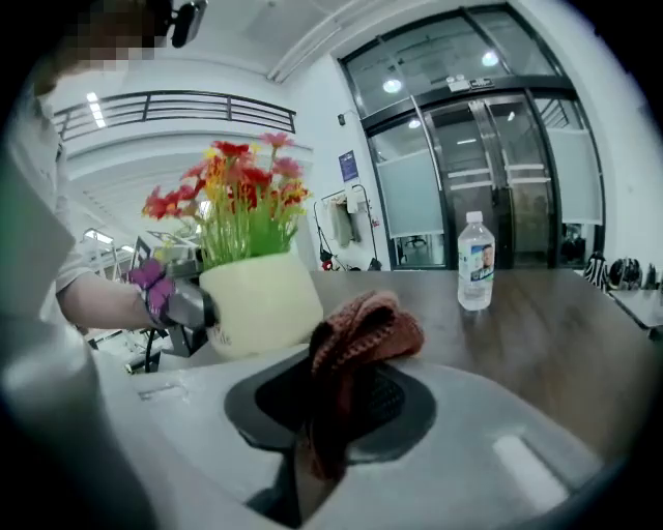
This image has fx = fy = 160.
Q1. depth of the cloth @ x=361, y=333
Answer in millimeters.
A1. around 82 mm

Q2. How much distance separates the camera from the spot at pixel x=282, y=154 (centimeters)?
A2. around 220.6 cm

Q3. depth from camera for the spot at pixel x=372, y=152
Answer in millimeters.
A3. around 2260 mm

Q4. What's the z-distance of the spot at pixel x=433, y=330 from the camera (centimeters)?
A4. around 25.2 cm

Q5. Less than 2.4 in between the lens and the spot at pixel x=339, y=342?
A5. no

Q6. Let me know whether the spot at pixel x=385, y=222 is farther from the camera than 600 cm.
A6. no

